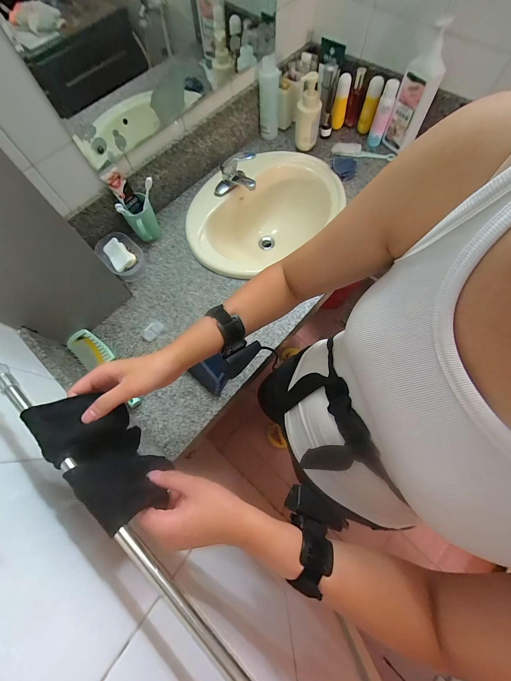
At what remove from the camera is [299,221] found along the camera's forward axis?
957mm

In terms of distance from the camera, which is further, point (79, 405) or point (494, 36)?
point (494, 36)

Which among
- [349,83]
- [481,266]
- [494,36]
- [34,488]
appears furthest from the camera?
[349,83]

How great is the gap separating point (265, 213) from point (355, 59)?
1.845 ft

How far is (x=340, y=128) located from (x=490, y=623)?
4.030ft

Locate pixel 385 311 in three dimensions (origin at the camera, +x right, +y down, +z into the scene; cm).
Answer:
(12.7, -2.9, 26.5)

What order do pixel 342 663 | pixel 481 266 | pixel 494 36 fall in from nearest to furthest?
pixel 481 266, pixel 342 663, pixel 494 36

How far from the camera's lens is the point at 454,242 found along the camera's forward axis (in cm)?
20.0

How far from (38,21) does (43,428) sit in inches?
63.02

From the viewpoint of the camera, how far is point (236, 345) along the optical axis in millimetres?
408

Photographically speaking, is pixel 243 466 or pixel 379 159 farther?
pixel 243 466

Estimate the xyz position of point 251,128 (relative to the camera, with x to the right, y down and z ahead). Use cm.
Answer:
(-1.4, -71.4, 91.2)

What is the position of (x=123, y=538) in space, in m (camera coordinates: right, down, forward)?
(-0.112, 0.169, 0.231)

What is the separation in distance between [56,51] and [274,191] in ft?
3.446

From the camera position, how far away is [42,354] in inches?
21.76

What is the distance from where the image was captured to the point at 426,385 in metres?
0.231

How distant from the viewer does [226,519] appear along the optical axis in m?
0.288

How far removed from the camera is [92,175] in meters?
0.654

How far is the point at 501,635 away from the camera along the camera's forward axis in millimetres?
206

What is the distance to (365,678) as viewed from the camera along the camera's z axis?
1.502ft

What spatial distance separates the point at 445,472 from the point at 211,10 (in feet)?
4.575

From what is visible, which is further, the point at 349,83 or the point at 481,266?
the point at 349,83

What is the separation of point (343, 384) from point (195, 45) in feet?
4.321
